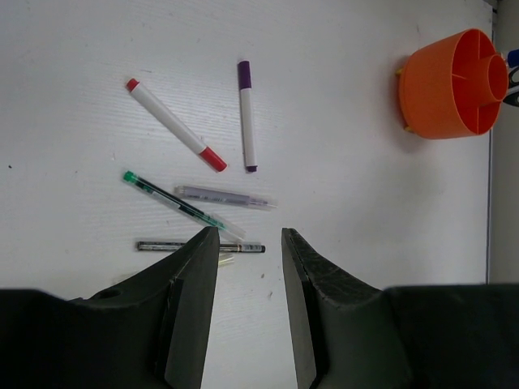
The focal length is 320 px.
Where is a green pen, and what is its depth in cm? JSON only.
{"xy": [233, 232], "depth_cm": 35.4}
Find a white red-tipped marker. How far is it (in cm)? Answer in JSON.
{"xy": [148, 100], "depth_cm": 29.8}
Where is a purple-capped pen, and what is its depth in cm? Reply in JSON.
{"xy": [244, 66], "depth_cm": 35.0}
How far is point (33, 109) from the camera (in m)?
0.26
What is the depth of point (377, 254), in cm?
48.5
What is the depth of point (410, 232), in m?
0.53
